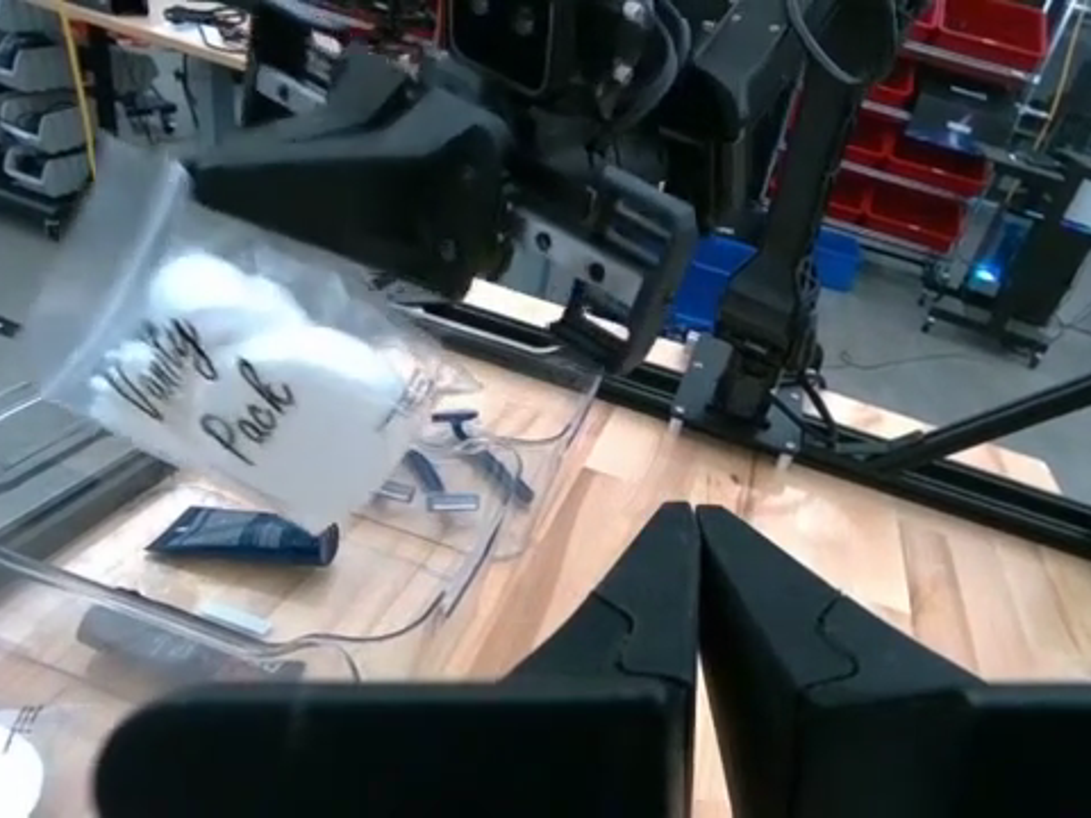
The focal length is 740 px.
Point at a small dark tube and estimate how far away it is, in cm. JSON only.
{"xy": [244, 539], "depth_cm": 43.4}
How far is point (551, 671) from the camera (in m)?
0.060
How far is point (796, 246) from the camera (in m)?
0.603
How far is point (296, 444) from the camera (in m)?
0.195
